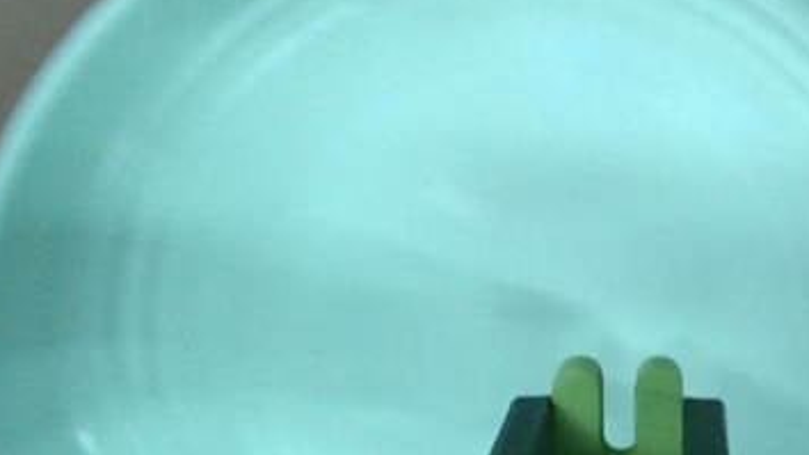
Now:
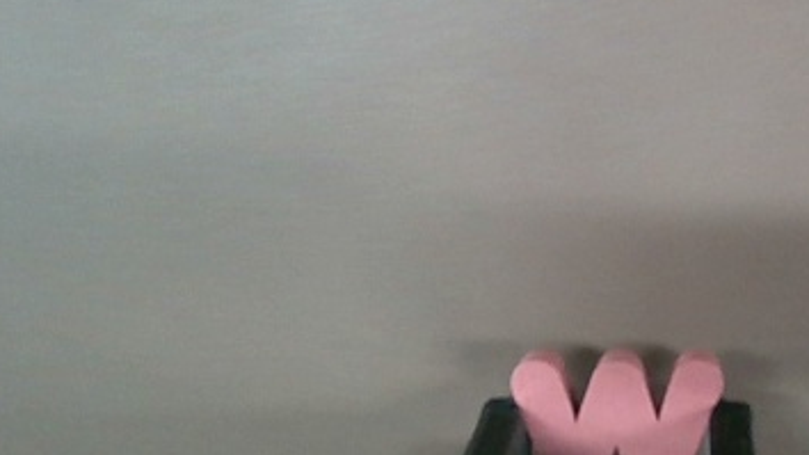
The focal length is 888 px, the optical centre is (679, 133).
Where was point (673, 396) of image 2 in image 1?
moved
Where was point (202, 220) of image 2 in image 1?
out of view
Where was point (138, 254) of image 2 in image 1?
out of view
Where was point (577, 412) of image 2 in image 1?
moved
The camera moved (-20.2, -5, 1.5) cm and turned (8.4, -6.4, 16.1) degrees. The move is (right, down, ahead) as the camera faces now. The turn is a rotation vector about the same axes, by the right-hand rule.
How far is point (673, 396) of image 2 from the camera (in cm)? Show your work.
In image 1: it moved, so can't triangulate
Estimated depth ≈ 15.7 cm
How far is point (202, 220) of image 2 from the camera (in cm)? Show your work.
In image 1: out of view, so can't triangulate
Estimated depth ≈ 17.2 cm
